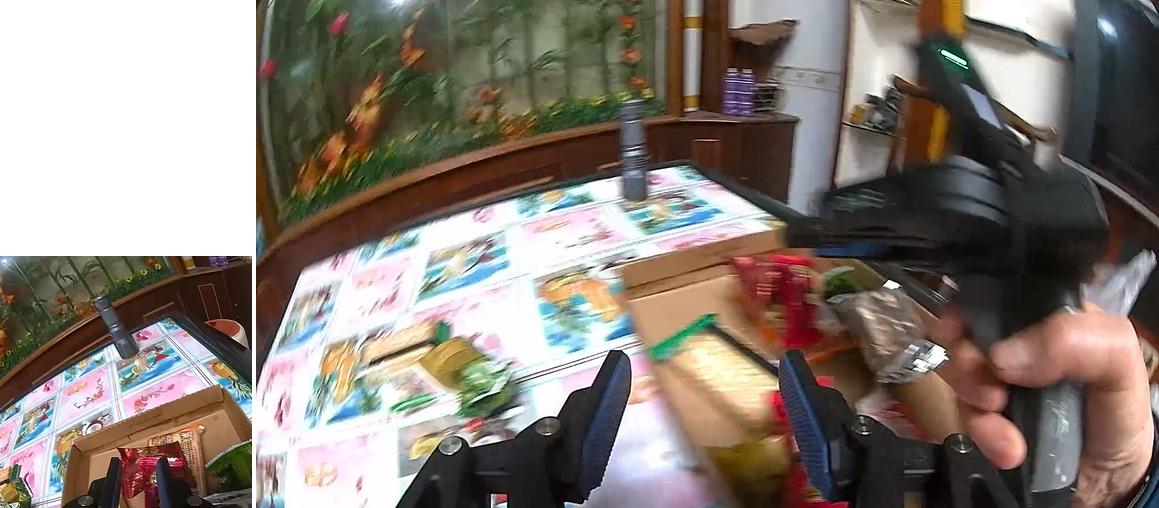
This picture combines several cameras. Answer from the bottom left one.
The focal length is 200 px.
- est. distance the cardboard box @ (x=230, y=416) to the patterned table @ (x=89, y=390): 29.2 centimeters
- the cardboard box @ (x=230, y=416) behind the green packet @ (x=234, y=467) (depth): 6.3 centimeters
- the spot at pixel (x=146, y=486) camera range: 13.4 centimeters
- closest between the patterned table @ (x=89, y=390) and the spot at pixel (x=213, y=463): The spot at pixel (x=213, y=463)
- the spot at pixel (x=232, y=386) camera range: 24.5 centimeters
